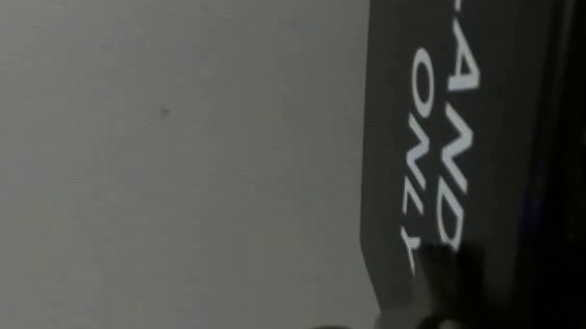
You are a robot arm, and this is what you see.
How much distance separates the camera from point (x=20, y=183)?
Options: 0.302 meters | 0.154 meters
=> 0.302 meters
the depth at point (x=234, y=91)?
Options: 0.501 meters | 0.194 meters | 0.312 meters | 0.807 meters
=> 0.312 meters
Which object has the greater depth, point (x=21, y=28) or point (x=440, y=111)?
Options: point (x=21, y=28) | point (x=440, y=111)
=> point (x=21, y=28)
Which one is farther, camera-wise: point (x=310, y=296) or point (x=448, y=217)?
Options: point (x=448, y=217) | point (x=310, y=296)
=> point (x=310, y=296)
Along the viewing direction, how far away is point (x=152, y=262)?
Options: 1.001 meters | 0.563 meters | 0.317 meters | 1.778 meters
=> 0.317 meters
